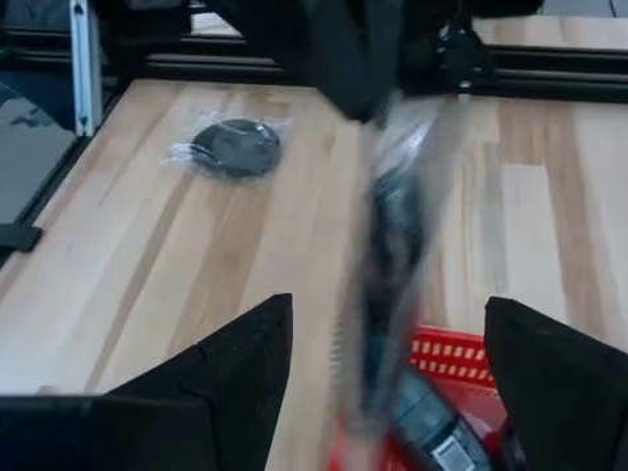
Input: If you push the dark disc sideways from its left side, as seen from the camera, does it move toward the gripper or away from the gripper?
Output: Toward the gripper
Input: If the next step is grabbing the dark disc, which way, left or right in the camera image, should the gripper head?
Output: Left
